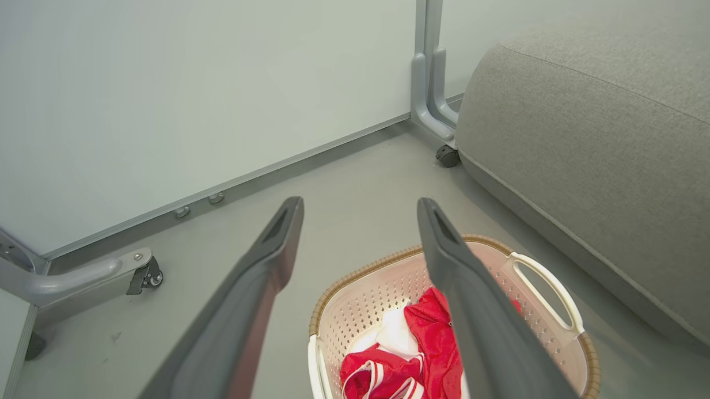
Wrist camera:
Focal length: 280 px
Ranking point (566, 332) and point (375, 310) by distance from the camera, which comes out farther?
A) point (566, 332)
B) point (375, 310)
B
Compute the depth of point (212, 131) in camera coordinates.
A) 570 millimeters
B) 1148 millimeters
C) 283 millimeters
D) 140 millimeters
A
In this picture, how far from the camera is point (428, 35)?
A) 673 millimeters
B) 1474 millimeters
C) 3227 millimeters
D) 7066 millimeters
A
